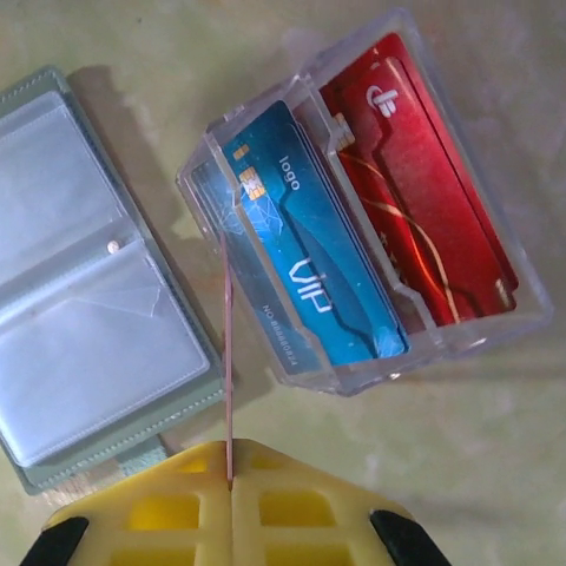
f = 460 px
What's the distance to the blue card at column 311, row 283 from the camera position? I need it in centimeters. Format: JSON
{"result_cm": 16.6}
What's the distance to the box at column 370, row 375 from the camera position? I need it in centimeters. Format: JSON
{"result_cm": 16.0}
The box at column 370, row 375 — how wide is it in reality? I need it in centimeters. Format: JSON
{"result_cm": 9.4}
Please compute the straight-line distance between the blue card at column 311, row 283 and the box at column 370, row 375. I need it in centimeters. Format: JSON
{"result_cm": 3.8}
